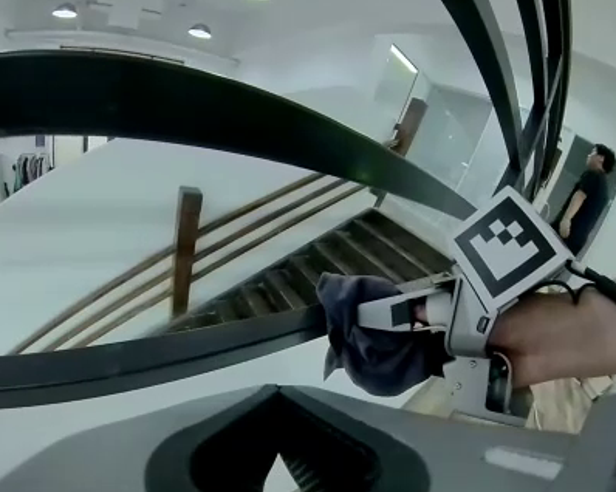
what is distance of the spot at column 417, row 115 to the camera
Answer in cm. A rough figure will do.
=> From the viewpoint of this photo, the spot at column 417, row 115 is 219 centimeters away.
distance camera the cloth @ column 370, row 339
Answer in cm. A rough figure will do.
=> The cloth @ column 370, row 339 is at a depth of 23 centimeters.
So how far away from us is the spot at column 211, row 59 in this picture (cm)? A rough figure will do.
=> The estimated depth of the spot at column 211, row 59 from the camera is 519 centimeters.
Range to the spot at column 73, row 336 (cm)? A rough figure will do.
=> The estimated depth of the spot at column 73, row 336 from the camera is 123 centimeters.
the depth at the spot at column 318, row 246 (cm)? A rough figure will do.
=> Along the camera's viewing axis, the spot at column 318, row 246 is 223 centimeters out.
